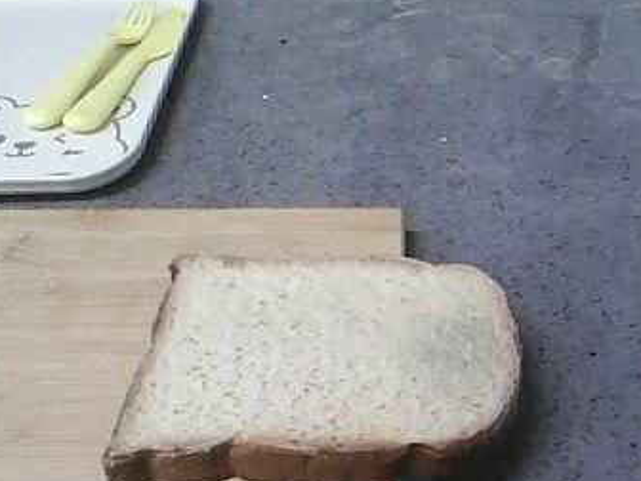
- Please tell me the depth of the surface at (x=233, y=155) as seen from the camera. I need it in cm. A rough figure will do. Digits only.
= 52
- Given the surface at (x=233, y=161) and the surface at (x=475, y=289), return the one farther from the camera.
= surface at (x=233, y=161)
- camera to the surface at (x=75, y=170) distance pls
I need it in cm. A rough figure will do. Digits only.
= 51
